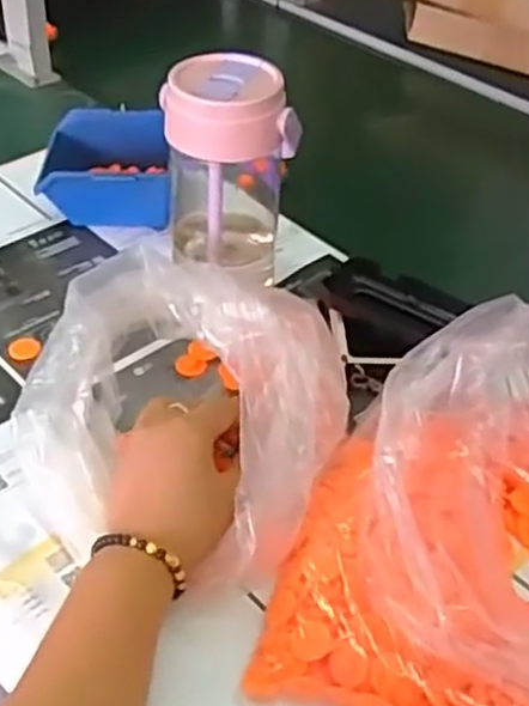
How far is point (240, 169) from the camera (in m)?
0.584
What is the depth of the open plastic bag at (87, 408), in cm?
52.6
